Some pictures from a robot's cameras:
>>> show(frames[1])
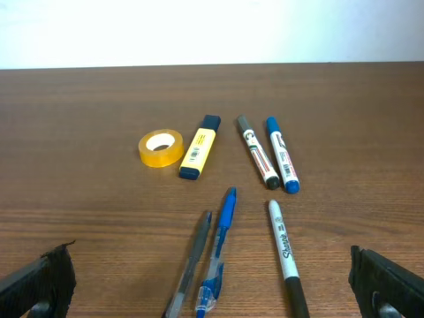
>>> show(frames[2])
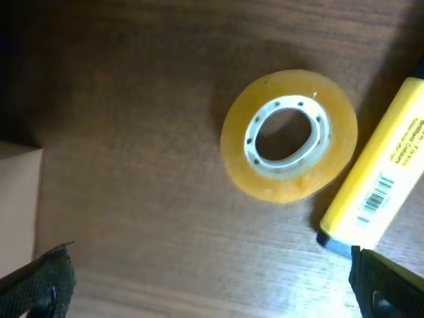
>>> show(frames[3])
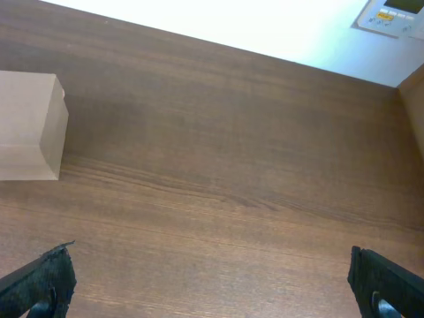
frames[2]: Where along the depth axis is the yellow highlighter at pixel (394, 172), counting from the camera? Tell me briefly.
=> I'd say 12 centimeters.
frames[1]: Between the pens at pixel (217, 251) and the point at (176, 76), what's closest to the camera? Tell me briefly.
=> That would be the pens at pixel (217, 251).
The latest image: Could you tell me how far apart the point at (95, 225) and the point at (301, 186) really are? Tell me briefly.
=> They're about 37 centimeters apart.
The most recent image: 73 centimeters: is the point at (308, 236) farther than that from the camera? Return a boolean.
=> False
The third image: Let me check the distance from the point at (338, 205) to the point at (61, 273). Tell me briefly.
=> Around 55 centimeters.
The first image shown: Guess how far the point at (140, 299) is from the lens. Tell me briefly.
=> Estimated at 23 centimeters.
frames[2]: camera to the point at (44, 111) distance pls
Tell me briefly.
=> It's about 14 centimeters away.
